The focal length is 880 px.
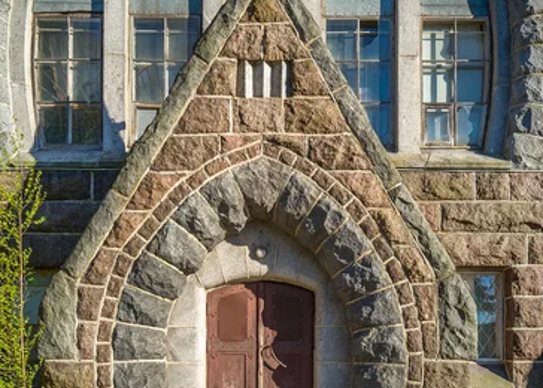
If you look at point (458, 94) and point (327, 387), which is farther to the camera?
point (458, 94)

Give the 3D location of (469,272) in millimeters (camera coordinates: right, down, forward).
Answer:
(2276, 902, 10117)

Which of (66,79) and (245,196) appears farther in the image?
(66,79)

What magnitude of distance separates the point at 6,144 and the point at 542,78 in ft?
20.1

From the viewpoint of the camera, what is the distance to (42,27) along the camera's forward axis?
10558 millimetres

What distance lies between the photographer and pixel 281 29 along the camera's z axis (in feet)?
29.0

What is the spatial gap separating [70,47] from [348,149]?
12.6 feet

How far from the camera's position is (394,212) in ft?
28.5

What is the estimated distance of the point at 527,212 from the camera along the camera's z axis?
392 inches

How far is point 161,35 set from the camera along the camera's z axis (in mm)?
10505

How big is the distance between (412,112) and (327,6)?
1.61m

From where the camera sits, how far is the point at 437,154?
10304mm

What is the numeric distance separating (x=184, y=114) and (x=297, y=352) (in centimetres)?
276

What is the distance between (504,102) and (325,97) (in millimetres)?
2710

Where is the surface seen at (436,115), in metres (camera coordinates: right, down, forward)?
(1.98, -0.94, 10.61)

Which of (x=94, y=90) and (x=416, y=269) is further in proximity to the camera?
(x=94, y=90)

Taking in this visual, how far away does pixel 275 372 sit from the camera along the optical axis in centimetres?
924

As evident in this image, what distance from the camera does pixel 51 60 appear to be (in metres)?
10.5

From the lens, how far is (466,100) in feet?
34.9

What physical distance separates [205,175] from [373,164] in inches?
65.8

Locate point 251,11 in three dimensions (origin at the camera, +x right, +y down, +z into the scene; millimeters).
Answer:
(-200, -1817, 8851)
